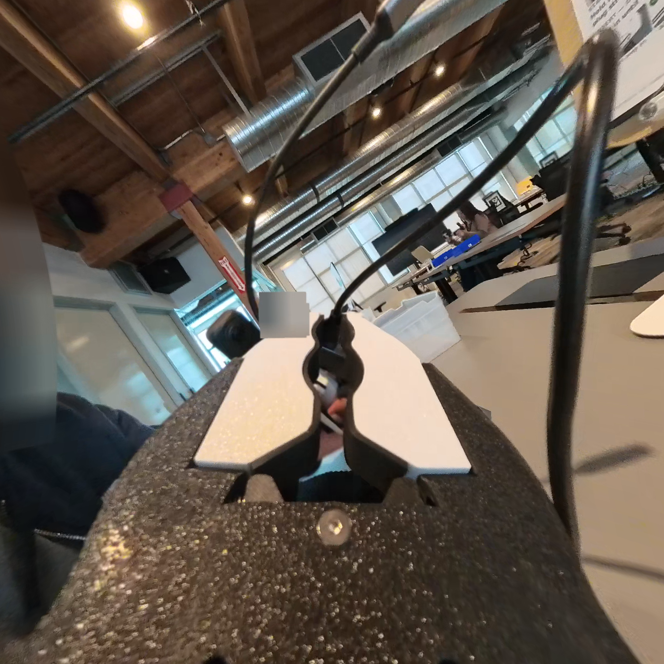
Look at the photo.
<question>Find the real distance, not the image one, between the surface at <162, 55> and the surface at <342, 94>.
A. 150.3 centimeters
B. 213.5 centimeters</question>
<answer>A.</answer>
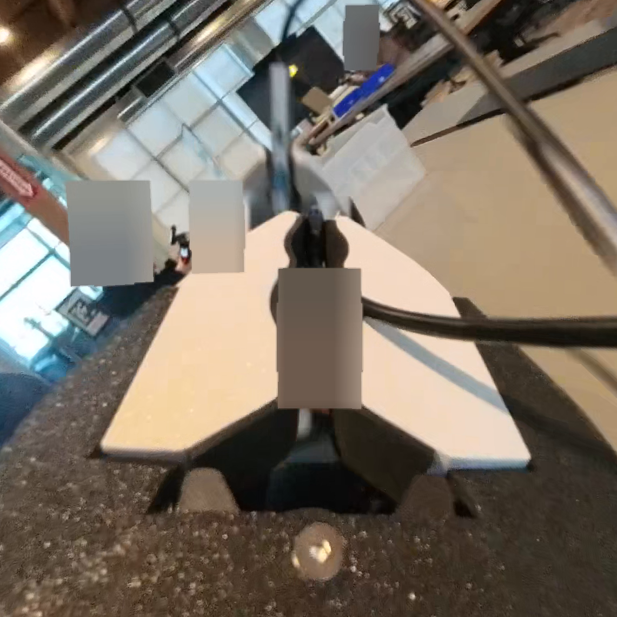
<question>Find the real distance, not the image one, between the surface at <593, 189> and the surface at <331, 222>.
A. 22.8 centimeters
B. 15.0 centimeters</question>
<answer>A.</answer>
